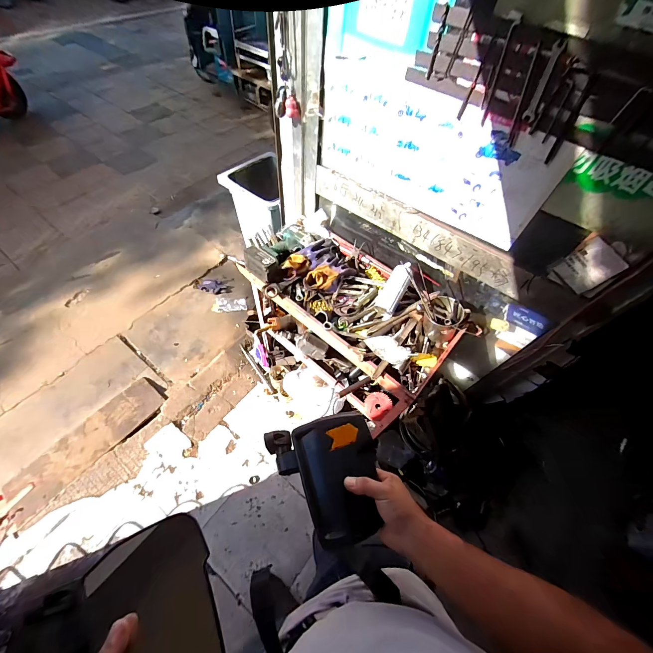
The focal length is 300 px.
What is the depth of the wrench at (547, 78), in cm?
54.8
